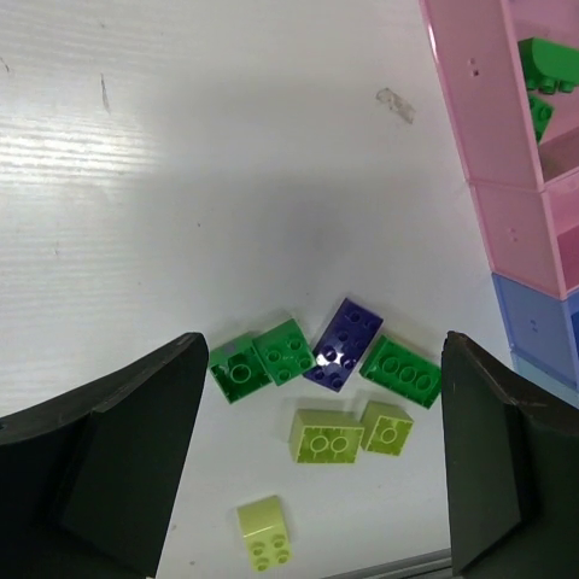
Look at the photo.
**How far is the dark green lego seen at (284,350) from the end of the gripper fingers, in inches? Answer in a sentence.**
From the fingertips, the distance to the dark green lego seen at (284,350) comes to 6.5 in.

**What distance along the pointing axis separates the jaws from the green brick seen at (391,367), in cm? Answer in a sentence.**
Only counting the approach direction, the green brick seen at (391,367) is forward of the fingertip plane by 9.0 cm.

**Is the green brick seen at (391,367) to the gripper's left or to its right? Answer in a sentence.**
Horizontally, the green brick seen at (391,367) is offset from the gripper to the right.

